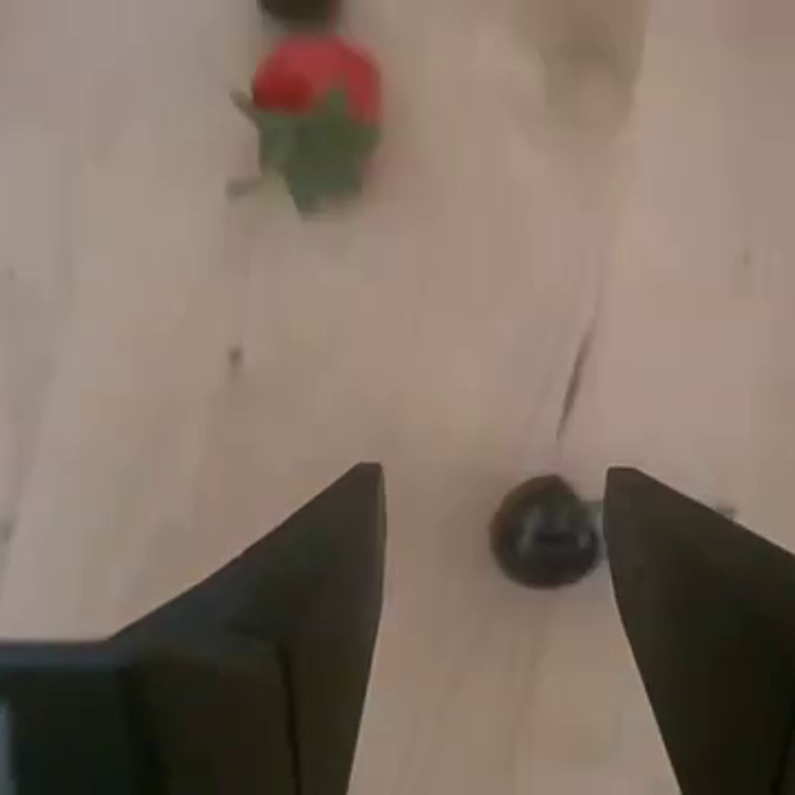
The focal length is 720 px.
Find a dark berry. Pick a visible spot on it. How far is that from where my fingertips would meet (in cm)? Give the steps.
Where the fingertips would meet: at (500, 515), depth ~ 10.9 cm
Dark berry: at (544, 531), depth ~ 15.4 cm
Forward = object depth - fingertip depth = 15.4 - 10.9 = 4.5 cm
Right of the fingertips ~ 1.4 cm
Down from the fingertips ~ 1.1 cm
Distance = sqrt(forward**2 + right**2 + down**2) = sqrt(4.5**2 + 1.4**2 + 1.1**2) = 4.8 cm
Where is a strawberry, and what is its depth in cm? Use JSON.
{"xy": [316, 91], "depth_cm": 17.2}
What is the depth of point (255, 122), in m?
0.177
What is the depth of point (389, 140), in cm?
17.7
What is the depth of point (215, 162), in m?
0.180
